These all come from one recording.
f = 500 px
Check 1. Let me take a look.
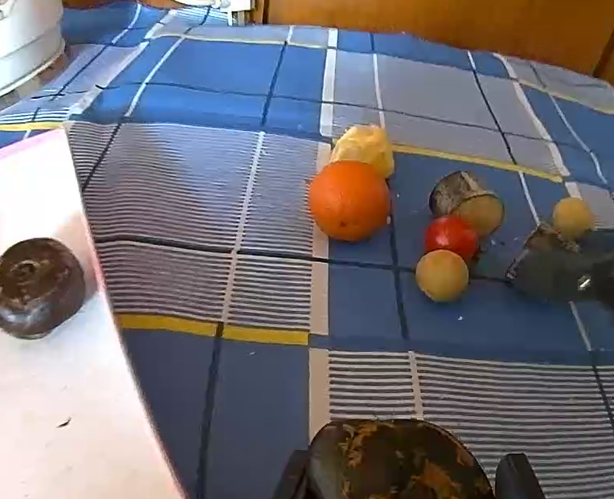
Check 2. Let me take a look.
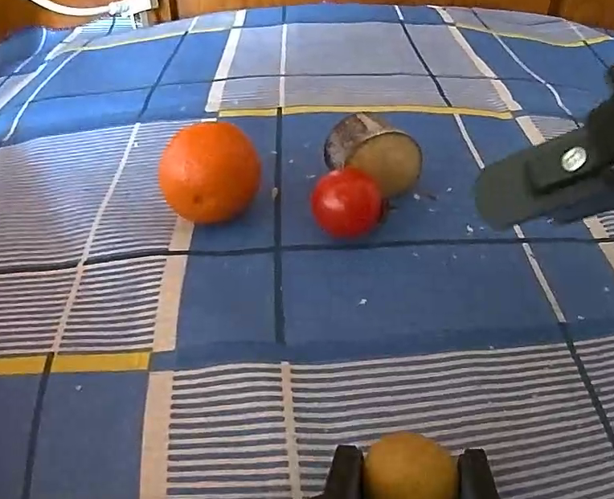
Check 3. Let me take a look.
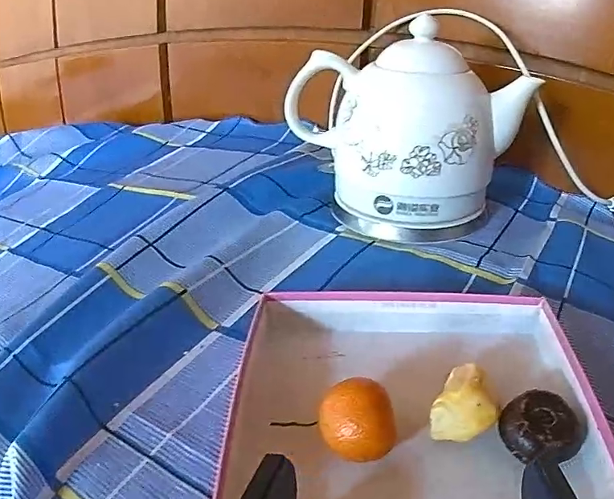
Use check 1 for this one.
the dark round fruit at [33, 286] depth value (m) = 0.18
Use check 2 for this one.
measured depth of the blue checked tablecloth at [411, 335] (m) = 0.15
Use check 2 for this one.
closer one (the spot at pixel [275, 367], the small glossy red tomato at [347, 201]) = spot at pixel [275, 367]
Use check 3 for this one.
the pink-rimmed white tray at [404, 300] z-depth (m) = 0.31
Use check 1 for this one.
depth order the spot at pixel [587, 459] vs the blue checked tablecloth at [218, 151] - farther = blue checked tablecloth at [218, 151]
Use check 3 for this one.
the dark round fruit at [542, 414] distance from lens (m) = 0.22
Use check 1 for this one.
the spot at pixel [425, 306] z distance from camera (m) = 0.22
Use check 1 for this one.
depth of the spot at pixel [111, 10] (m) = 0.47
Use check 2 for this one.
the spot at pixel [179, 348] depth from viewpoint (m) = 0.15
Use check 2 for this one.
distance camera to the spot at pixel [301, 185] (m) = 0.21
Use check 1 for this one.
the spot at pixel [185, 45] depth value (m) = 0.40
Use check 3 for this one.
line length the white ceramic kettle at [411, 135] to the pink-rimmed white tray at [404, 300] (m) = 0.16
